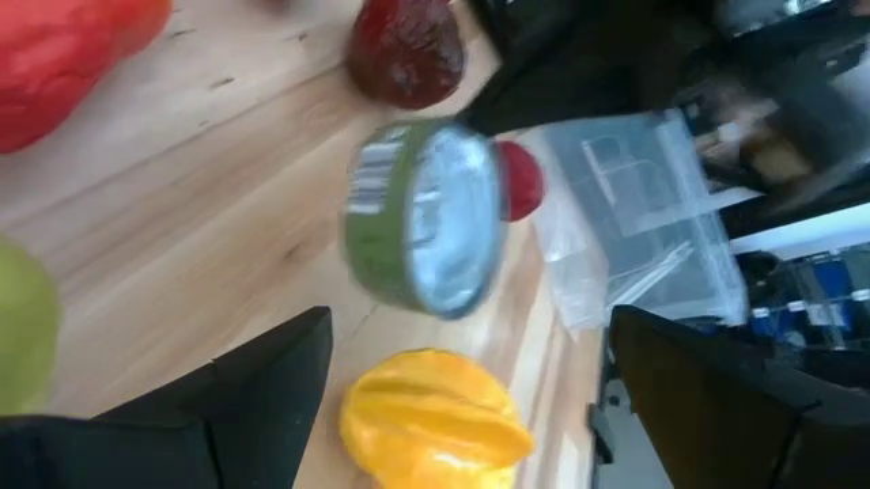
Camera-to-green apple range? approx. 8.9 centimeters
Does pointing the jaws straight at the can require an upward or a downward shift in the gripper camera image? up
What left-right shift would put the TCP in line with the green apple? 9.4 centimeters left
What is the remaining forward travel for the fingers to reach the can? approx. 6.0 centimeters
